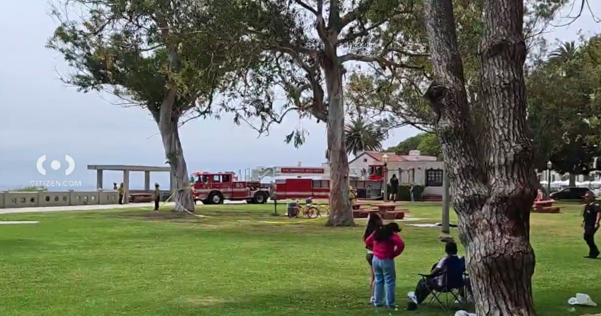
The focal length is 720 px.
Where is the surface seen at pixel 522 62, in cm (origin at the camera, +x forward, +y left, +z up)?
(599, -186, 79)

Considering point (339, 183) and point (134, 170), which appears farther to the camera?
point (134, 170)

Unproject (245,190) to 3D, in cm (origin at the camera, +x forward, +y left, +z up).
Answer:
(4700, 364, -212)

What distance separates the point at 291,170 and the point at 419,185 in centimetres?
1021

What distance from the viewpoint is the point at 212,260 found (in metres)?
14.8

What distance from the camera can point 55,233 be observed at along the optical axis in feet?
71.2

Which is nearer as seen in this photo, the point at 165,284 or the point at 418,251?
the point at 165,284

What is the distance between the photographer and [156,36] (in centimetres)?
2127

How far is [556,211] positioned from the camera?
115 feet

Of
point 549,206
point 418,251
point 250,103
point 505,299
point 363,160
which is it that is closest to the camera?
point 505,299

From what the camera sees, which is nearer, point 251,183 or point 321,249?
point 321,249

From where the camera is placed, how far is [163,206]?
4147 cm

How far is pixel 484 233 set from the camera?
566 cm

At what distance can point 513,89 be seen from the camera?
5879 mm

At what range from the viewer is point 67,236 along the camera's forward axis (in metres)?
20.6

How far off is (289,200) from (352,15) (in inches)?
935

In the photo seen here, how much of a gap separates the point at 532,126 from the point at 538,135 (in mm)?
825

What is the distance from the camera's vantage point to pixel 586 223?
1581 centimetres

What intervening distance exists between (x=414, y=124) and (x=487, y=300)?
3741 cm

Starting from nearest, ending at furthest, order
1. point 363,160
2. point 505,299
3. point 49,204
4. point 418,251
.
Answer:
1. point 505,299
2. point 418,251
3. point 49,204
4. point 363,160

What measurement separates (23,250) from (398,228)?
422 inches

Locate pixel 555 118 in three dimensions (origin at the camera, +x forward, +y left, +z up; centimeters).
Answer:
(4878, -1740, 272)

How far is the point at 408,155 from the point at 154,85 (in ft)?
108
